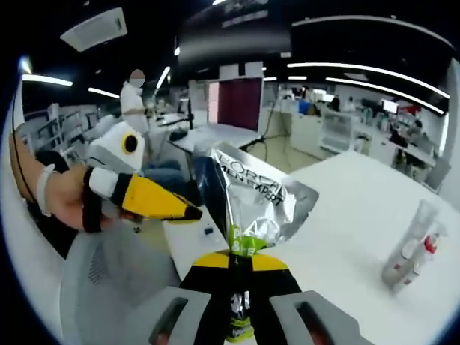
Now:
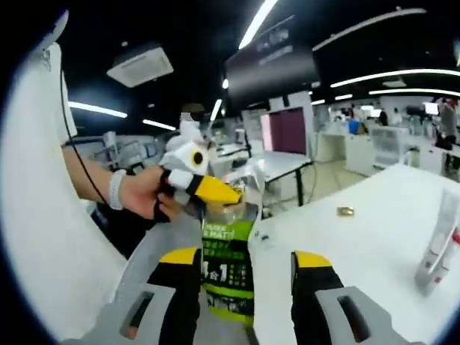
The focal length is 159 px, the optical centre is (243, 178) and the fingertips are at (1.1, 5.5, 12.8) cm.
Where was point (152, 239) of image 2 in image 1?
[79, 255]
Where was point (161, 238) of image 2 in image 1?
[89, 253]
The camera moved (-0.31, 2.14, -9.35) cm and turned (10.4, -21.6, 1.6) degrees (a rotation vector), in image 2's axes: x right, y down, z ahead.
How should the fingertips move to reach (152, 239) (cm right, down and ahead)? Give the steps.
In image 1: (79, 255)
Lens distortion: too large to triangulate
Depth ~ 22.9 cm
Right of the camera ~ -15.8 cm
Down from the camera ~ 10.6 cm
From the fingertips = (right, down, depth) - fingertips = (-15.8, 10.6, 22.9) - (1.1, 5.5, 12.8) = (-16.9, 5.1, 10.1) cm
Would the fingertips close on that exact spot? no
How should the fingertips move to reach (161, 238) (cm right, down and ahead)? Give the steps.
In image 1: (89, 253)
Lens distortion: too large to triangulate
Depth ~ 24.9 cm
Right of the camera ~ -15.0 cm
Down from the camera ~ 11.1 cm
From the fingertips = (right, down, depth) - fingertips = (-15.0, 11.1, 24.9) - (1.1, 5.5, 12.8) = (-16.1, 5.6, 12.1) cm
Would the fingertips close on that exact spot? no
